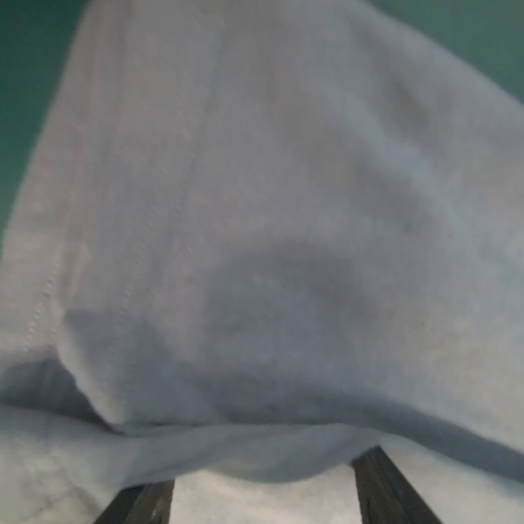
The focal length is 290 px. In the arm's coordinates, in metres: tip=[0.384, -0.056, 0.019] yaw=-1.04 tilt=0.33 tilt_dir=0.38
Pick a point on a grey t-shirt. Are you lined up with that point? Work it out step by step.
Grey t-shirt: at (299, 227)
Going straight down, the gripper lands at: (257, 420)
Offset right in the picture ~ 0.013 m
Offset up in the picture ~ 0.063 m
Picture right, in the arm's axes = (cos(yaw), sin(yaw)) = (cos(-1.04), sin(-1.04)) = (0.506, -0.862)
Picture up, in the arm's axes = (-sin(yaw), cos(yaw)) = (0.862, 0.506)
Move = offset right * picture right + offset up * picture up = 0.013 * (0.506, -0.862) + 0.063 * (0.862, 0.506) = (0.061, 0.021) m
Target = tip + move = (0.384, -0.056) + (0.061, 0.021) = (0.445, -0.035) m
Distance to move = sqrt(0.061**2 + 0.021**2) = 0.065 m
Lined up (within 0.02 m)? 0.065 >= 0.02, so no
